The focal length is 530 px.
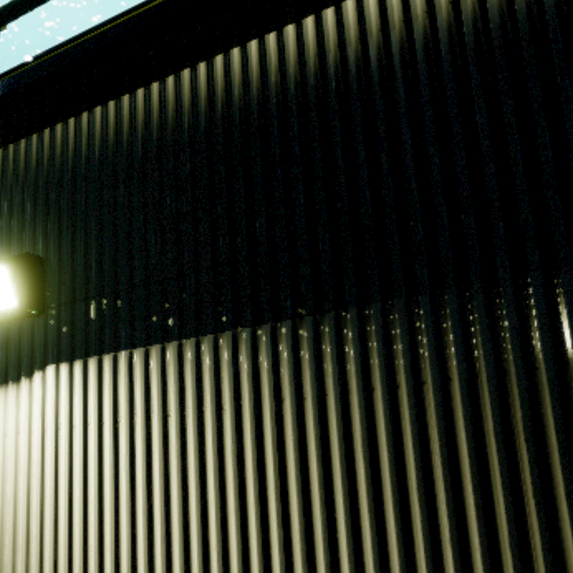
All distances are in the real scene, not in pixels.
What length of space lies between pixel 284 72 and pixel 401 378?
4.20ft

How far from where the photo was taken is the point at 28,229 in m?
2.68

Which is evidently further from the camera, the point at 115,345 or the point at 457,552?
the point at 115,345

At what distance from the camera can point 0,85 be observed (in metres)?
2.56

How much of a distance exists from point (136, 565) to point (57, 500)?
0.49m

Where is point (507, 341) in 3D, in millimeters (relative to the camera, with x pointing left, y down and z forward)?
(-663, 169, 1522)

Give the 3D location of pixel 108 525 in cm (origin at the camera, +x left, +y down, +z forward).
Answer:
(70, 95, 206)

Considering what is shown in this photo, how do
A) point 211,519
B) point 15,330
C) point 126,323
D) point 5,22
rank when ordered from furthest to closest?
1. point 5,22
2. point 15,330
3. point 126,323
4. point 211,519

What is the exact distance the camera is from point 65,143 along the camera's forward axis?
106 inches

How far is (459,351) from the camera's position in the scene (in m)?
1.58

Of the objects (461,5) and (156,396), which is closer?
(461,5)

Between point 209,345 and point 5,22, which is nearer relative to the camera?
point 209,345

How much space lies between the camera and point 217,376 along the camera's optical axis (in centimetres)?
198

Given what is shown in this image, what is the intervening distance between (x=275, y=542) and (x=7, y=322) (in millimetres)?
1681

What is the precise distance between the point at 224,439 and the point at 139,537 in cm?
53

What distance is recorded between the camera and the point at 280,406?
183cm

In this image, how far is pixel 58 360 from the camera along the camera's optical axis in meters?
2.40

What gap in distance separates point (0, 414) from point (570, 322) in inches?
94.8

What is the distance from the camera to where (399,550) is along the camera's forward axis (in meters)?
1.52

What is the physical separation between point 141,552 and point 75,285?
3.86 ft

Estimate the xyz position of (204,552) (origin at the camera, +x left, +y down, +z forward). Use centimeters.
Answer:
(29, 96, 184)

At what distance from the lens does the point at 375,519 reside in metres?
1.58

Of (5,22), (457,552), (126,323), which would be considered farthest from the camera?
(5,22)
